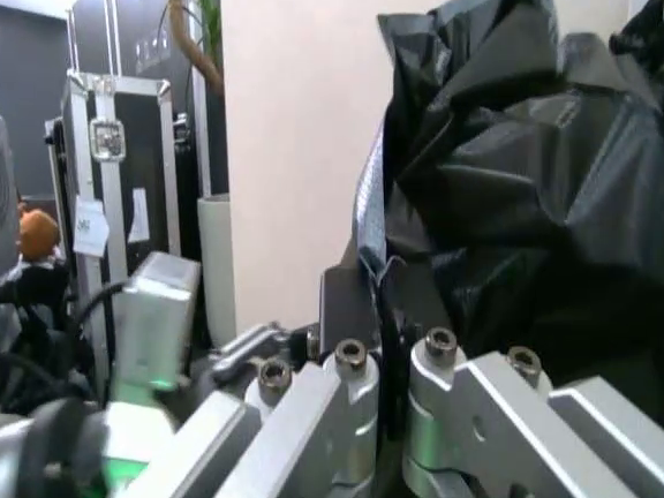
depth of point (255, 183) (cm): 63.2
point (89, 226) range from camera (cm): 91.1
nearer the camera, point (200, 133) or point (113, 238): point (113, 238)
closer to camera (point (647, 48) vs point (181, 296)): point (181, 296)
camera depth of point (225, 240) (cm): 101.0
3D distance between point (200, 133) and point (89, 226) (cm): 49.5
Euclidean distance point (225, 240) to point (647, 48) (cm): 91.4
